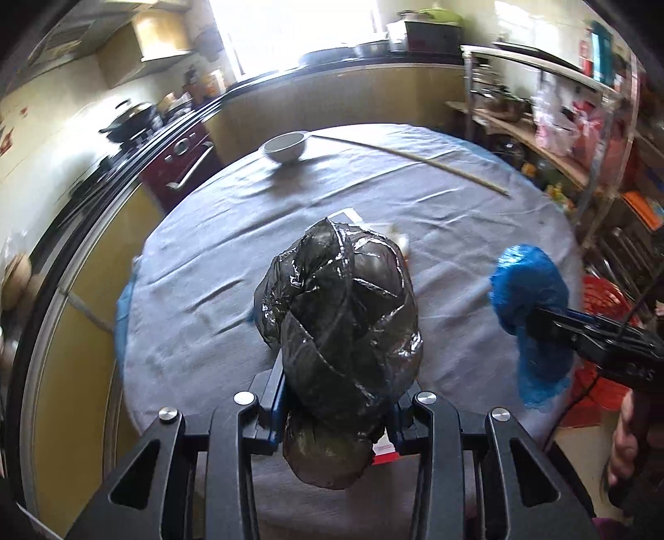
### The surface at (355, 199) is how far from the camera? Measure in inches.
Approx. 16.5 in

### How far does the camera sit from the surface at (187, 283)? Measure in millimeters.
Approx. 380 mm

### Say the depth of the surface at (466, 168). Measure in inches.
Approx. 16.9 in

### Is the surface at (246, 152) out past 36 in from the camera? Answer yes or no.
Yes

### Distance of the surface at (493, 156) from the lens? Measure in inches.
Approx. 17.7 in

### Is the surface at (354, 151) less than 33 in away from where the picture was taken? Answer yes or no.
Yes

